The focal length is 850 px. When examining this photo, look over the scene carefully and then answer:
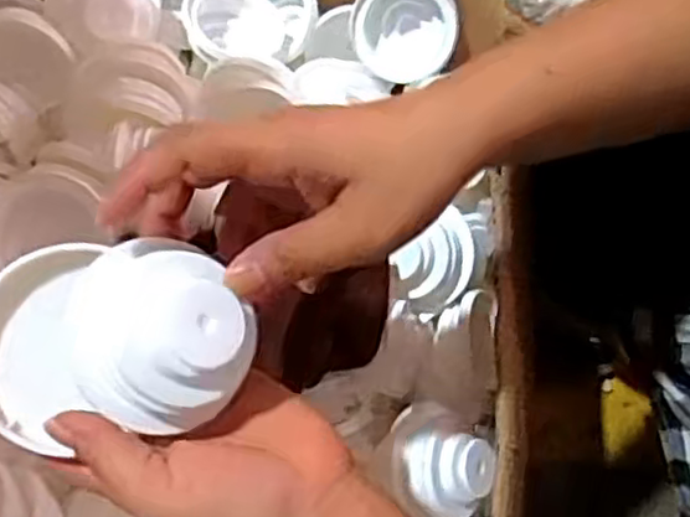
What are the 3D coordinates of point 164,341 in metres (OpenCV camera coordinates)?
(-0.063, 0.029, 0.302)

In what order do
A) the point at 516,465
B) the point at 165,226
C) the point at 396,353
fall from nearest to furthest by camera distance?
the point at 165,226 < the point at 516,465 < the point at 396,353

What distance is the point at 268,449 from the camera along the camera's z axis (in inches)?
12.70

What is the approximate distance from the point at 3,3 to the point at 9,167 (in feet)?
0.367

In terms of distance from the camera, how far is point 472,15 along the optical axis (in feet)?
1.849

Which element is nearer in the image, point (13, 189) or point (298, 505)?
point (298, 505)

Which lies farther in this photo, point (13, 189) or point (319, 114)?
point (13, 189)

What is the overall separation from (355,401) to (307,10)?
1.035ft

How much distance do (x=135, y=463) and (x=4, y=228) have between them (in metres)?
0.219

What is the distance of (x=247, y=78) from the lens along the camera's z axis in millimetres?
538

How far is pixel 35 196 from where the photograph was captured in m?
0.476

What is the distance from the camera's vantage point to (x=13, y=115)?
1.750 feet

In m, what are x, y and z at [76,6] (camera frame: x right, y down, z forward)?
(-0.172, -0.162, 0.552)

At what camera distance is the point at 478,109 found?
1.072 ft

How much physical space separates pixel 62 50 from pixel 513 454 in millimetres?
377

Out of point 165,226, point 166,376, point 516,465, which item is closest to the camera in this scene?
point 166,376

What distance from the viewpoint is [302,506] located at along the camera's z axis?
1.019ft

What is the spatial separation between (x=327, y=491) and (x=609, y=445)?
22.59 inches

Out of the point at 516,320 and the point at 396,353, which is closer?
the point at 516,320

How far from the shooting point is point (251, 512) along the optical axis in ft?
0.990

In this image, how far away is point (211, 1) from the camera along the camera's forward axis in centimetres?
62.6

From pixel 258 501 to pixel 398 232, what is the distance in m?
0.111

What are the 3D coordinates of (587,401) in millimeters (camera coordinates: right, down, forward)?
(241, 142, 833)
